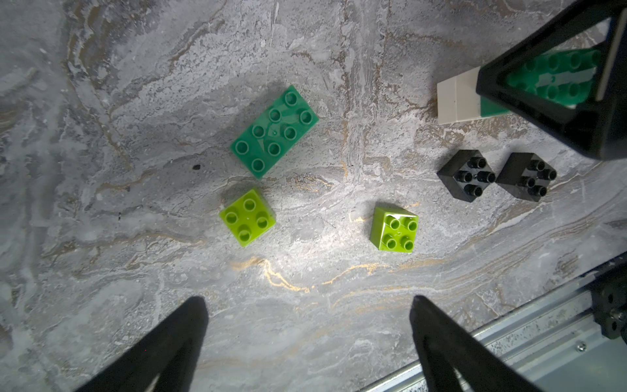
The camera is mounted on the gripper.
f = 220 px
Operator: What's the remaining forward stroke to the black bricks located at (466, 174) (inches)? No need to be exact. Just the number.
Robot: 4
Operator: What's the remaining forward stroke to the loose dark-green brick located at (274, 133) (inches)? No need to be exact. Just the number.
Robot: 4
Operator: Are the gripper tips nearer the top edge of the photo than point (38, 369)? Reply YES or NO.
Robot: YES
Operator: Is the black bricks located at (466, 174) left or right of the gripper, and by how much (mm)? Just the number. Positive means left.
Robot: -131
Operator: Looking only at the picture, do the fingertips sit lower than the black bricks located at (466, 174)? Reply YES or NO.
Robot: YES
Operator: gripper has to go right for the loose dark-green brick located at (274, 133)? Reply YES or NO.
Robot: NO
